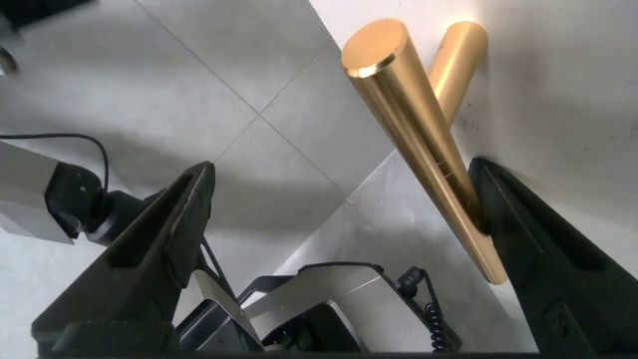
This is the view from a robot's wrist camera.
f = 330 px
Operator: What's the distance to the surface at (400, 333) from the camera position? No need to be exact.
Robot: ~28 inches.
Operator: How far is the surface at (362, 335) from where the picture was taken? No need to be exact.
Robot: ~29 inches.
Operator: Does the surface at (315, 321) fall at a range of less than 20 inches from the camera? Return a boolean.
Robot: False
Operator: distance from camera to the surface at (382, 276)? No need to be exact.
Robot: ~30 inches.
